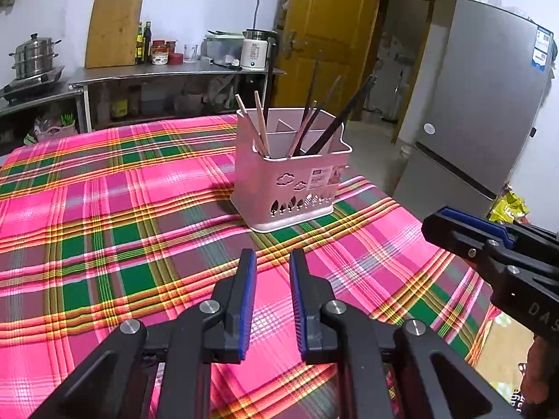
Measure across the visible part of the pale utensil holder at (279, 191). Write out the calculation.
Real span ≈ 17.9 cm
Opposite edges: (287, 226), (296, 108)
Span in the image = √((296 − 287)² + (226 − 108)²) = 118 px
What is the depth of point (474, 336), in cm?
23.2
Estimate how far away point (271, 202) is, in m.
0.334
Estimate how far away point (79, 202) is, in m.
0.324
